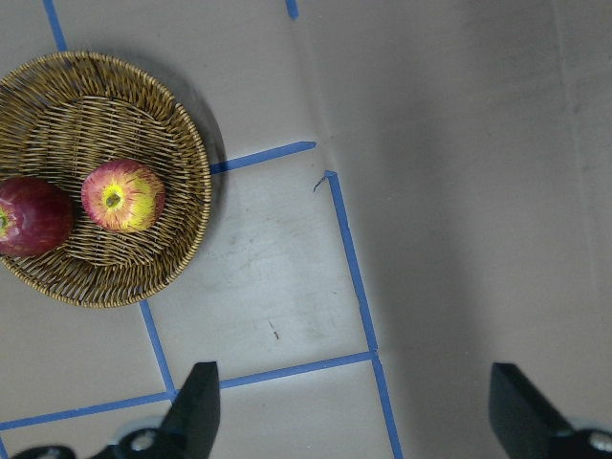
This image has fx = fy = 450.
Question: Tell me the distance from the viewpoint to pixel 323,443. Answer in cm. Answer in a sentence.
Answer: I'd estimate 51.0 cm.

Question: What's the distance between pixel 532,141 and pixel 480,348? Answer in cm. Tell me briefly.
Answer: approx 22.0 cm

Question: depth of pixel 480,348
Answer in cm. Tell me briefly.
Answer: Close to 47.7 cm.

Question: i need the depth for pixel 326,106
Answer in cm. Tell me briefly.
Answer: About 43.5 cm.

